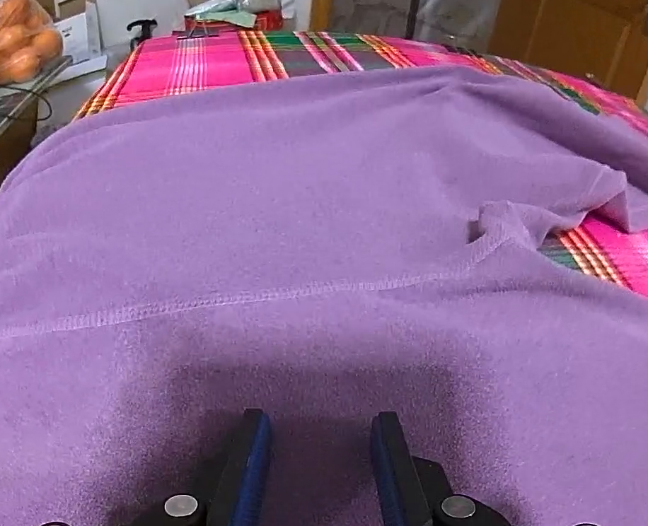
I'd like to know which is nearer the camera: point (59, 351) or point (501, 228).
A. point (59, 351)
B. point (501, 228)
A
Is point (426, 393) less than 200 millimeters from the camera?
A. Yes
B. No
A
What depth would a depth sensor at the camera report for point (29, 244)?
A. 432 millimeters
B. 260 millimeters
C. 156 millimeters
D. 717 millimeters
C
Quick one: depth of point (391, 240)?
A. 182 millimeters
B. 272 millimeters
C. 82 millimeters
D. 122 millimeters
A
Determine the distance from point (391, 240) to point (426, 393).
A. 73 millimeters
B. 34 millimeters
A
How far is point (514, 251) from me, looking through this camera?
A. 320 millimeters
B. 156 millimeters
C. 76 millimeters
B
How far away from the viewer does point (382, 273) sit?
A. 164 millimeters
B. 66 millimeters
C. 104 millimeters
A
